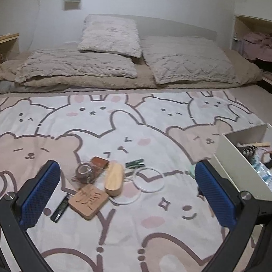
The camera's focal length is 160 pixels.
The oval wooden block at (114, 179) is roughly 0.05 metres across.
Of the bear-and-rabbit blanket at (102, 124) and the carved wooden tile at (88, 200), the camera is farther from the bear-and-rabbit blanket.
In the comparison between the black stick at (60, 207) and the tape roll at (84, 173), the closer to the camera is the black stick.
